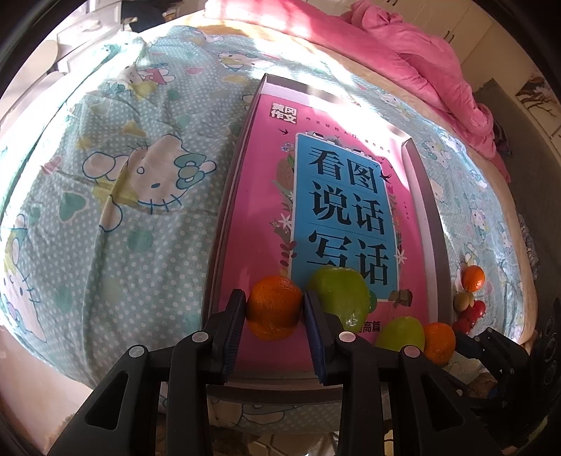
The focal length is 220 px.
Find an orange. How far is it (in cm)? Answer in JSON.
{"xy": [274, 307], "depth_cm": 10.9}
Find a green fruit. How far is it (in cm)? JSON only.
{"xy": [342, 295], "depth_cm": 11.9}
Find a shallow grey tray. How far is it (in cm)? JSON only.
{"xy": [426, 218], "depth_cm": 20.9}
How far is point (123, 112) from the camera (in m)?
0.155
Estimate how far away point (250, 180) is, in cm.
16.8
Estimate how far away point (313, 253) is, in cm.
16.2
